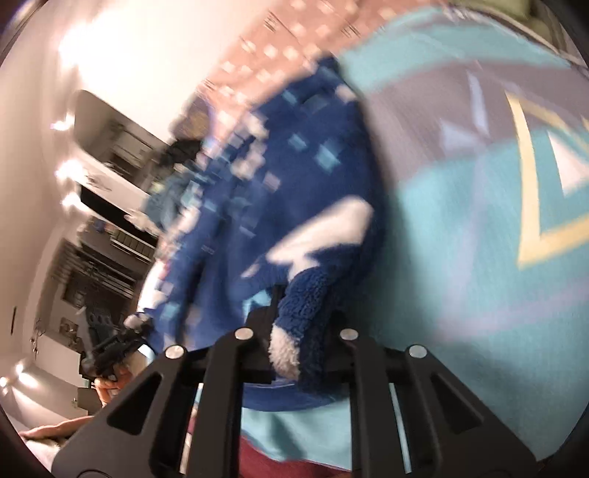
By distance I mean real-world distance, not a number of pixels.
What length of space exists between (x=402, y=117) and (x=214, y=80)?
146.1 centimetres

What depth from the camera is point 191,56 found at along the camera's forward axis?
1.064 meters

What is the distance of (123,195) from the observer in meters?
2.613

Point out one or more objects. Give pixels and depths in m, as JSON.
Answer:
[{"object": "blanket", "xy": [460, 257], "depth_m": 0.098}]

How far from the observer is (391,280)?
12.4 cm

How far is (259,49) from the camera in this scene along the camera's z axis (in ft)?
3.094

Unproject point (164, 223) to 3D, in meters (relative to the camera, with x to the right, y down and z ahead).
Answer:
(-0.701, -0.068, 1.085)

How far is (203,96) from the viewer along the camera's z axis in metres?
1.236

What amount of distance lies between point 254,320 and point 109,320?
0.372m

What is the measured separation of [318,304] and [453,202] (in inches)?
4.03

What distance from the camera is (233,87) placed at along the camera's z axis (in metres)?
1.108

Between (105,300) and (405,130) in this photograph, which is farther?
(105,300)

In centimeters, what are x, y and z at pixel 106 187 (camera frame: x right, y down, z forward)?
(-278.7, -71.1, 245.8)

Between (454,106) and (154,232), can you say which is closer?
(454,106)

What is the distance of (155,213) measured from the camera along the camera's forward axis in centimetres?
128.1

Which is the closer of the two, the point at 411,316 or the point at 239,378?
the point at 239,378

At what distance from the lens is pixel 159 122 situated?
1578mm

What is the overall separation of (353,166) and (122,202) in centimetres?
373.2
